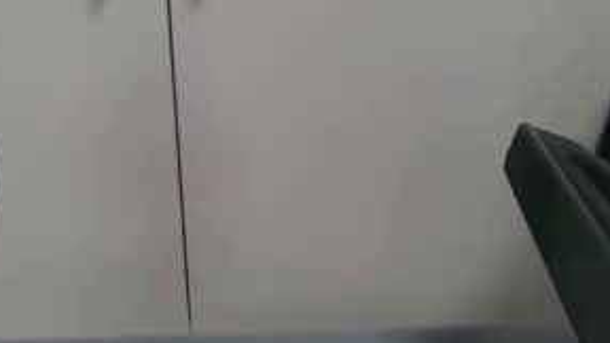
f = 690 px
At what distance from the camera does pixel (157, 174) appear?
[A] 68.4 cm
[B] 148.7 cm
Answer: A
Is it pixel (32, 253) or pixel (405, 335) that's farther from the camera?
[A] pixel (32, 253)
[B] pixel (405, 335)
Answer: B
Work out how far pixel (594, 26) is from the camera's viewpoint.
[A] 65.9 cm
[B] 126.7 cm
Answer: A
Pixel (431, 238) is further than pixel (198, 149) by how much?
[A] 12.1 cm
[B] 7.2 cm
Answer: A
